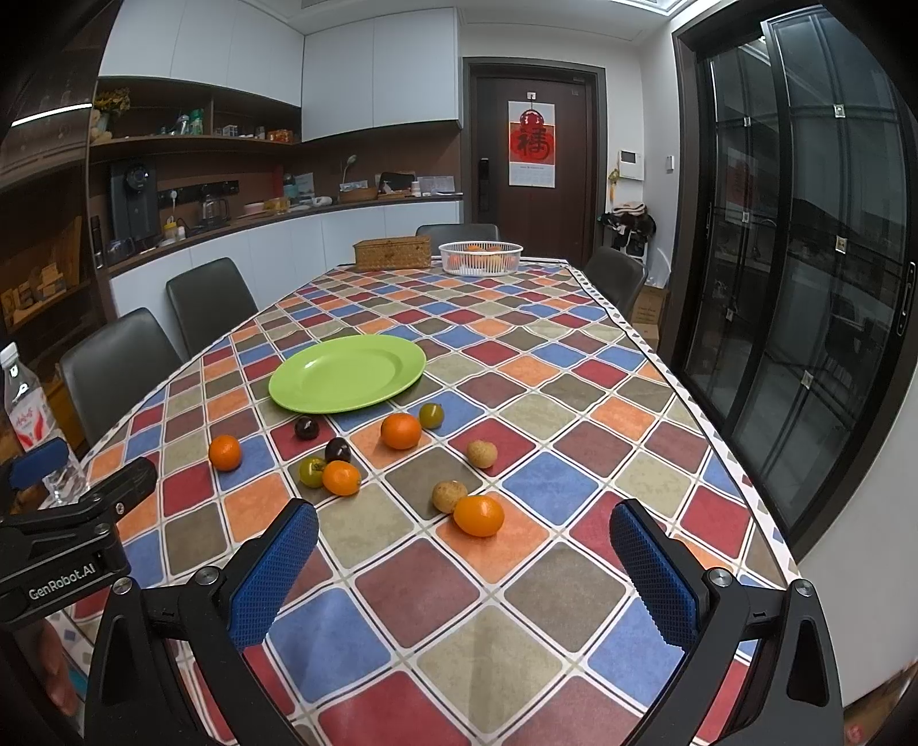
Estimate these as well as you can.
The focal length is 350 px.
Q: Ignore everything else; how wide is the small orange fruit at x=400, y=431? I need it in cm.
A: 4
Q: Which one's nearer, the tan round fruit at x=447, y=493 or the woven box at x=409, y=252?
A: tan round fruit
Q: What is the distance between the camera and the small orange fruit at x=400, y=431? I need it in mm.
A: 331
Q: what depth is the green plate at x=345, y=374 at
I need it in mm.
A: 477
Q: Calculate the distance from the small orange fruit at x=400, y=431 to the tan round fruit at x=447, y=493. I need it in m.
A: 0.09
